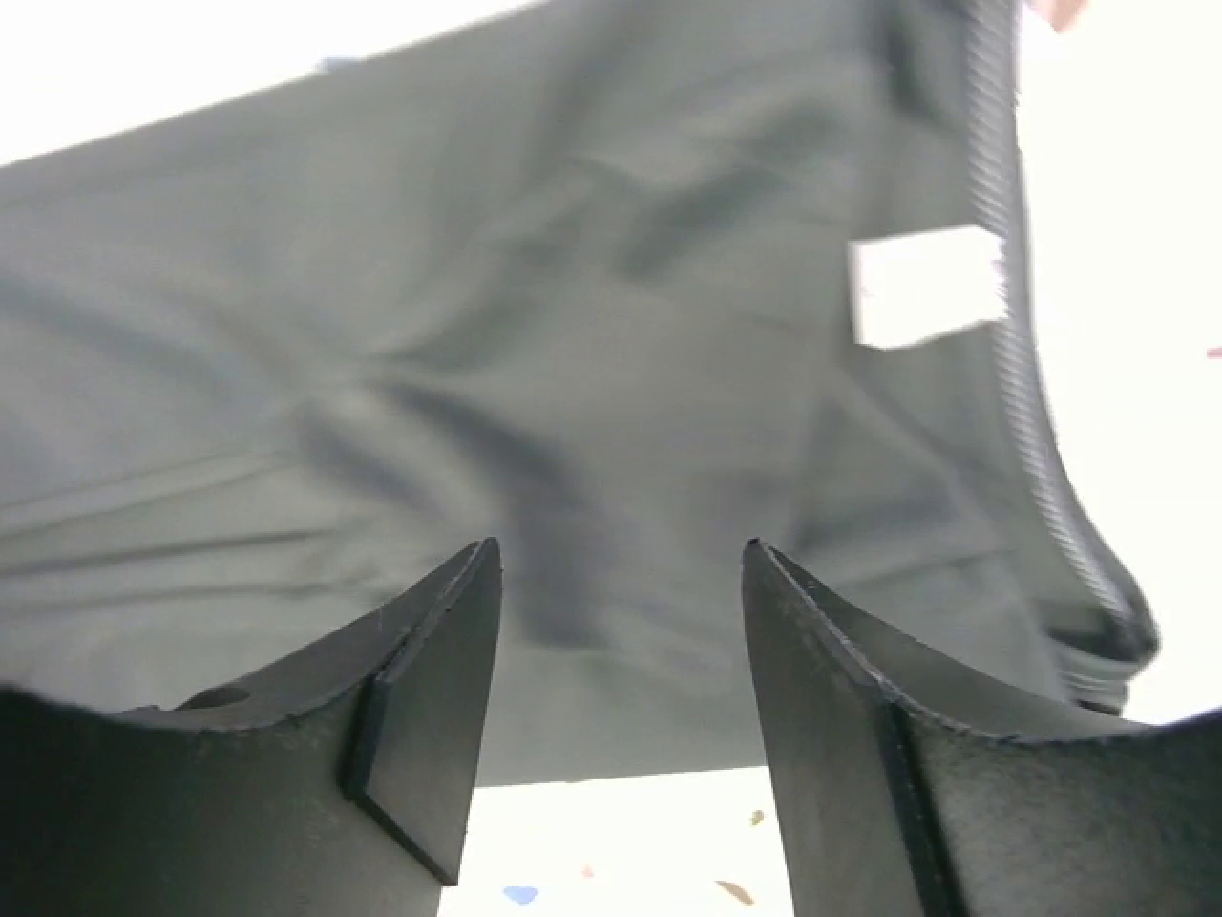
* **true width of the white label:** 3 centimetres
